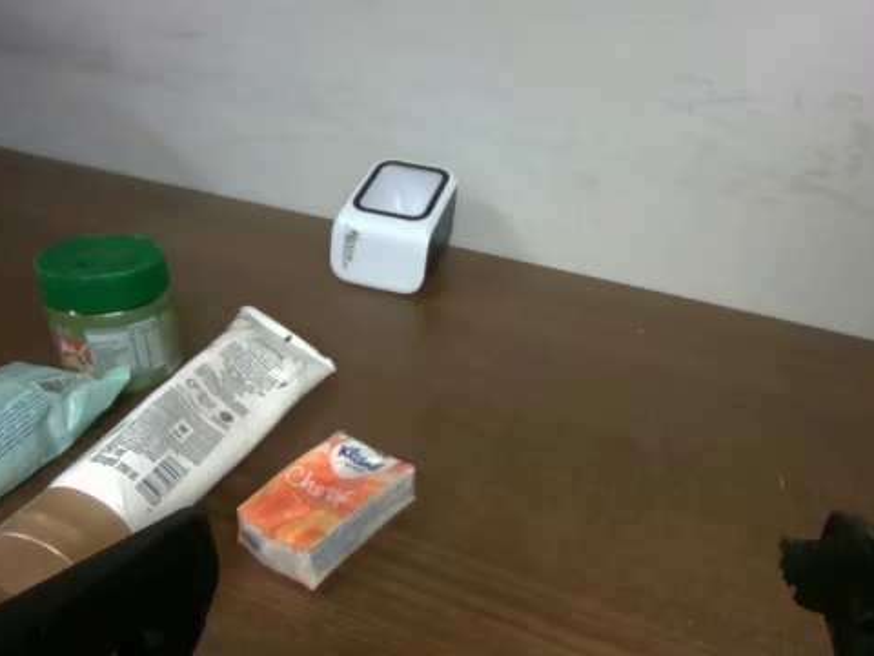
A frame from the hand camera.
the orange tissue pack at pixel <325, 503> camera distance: 0.283 m.
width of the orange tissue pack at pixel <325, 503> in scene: 0.076 m.
